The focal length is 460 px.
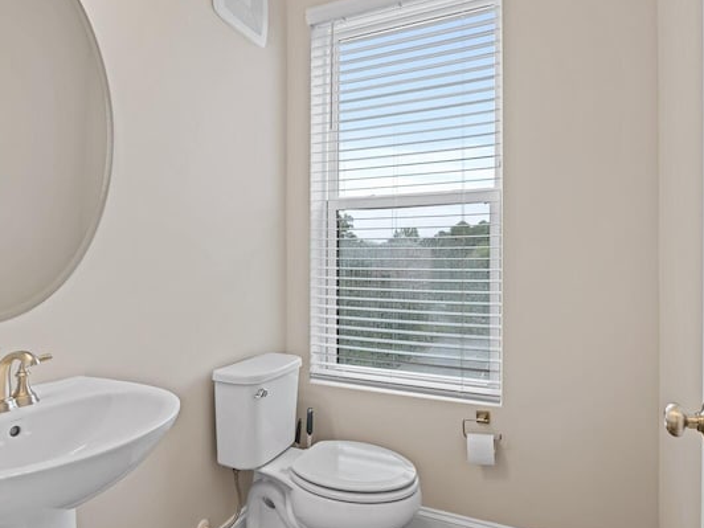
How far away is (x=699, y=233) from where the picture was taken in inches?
43.0

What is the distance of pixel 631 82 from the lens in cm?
158

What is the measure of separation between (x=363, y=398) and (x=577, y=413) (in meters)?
0.83

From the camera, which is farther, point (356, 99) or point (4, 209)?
point (356, 99)

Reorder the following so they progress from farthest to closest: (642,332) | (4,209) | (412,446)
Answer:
(412,446)
(642,332)
(4,209)

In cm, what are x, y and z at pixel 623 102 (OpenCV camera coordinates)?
(92, -55, 159)

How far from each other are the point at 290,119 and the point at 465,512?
1825 millimetres

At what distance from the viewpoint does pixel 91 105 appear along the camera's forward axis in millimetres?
1302

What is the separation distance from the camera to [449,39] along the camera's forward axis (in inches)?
75.1

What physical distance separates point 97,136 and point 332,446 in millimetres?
1324

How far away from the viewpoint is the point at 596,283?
163cm

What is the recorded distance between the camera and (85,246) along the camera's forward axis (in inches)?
50.3

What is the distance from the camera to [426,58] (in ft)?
6.40

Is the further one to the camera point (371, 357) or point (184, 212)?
point (371, 357)

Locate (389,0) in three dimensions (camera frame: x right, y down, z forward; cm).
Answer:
(16, -109, 194)

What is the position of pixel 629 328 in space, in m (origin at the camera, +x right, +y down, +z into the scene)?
(0.94, 0.22, 1.58)

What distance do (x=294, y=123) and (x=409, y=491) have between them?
159 centimetres

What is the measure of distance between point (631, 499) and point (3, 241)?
205 centimetres

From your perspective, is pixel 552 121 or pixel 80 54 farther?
pixel 552 121

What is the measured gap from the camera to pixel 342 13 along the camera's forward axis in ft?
6.65

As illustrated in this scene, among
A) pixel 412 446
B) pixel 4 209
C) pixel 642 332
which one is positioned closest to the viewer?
pixel 4 209

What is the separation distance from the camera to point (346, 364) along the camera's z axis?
6.95ft

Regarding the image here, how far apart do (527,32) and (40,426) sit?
6.38 ft
